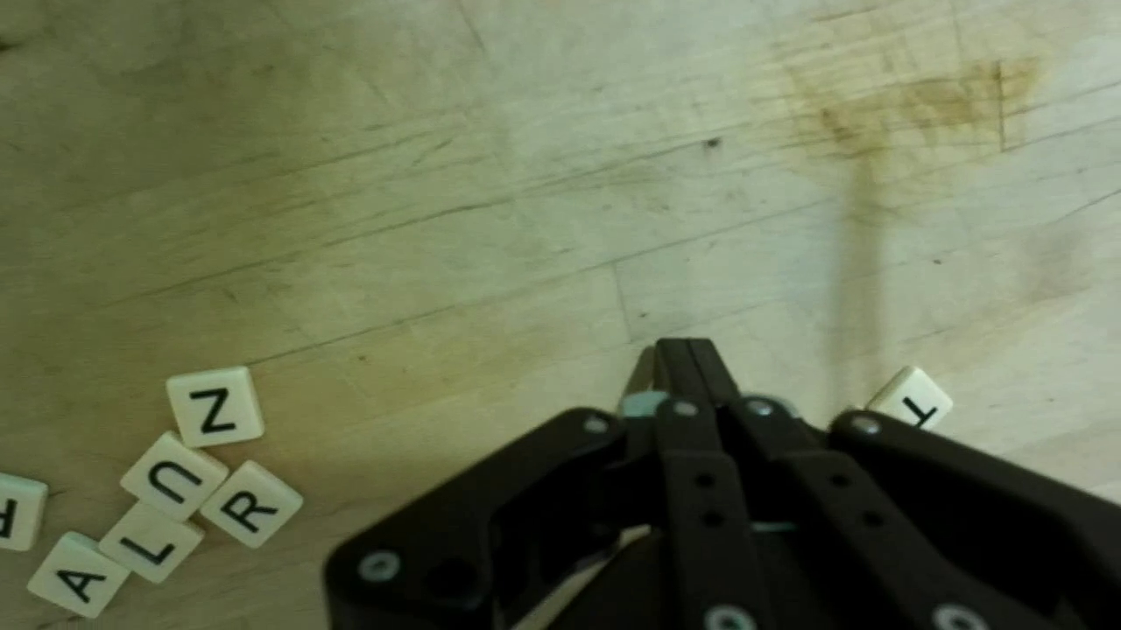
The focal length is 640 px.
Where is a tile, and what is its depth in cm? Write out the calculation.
Pixel: (255, 501)
Edges: (227, 531), (277, 479)
Apparent span = sqrt((277 - 227)^2 + (531 - 479)^2) = 72 px
Actual span: about 1.9 cm
Depth = focal length * actual span / apparent span = 640 * 1.9 / 72 = 16.9 cm
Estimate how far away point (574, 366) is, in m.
0.17
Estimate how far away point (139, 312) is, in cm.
15.4
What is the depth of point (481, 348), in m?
0.17
